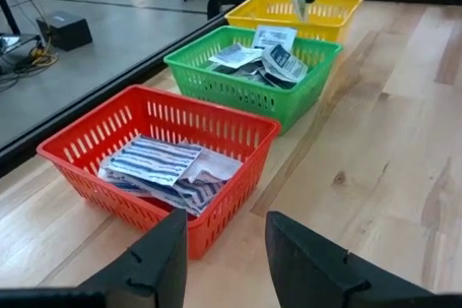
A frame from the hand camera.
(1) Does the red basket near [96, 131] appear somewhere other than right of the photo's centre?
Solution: yes
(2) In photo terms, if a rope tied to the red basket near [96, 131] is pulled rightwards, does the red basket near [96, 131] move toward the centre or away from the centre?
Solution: toward the centre
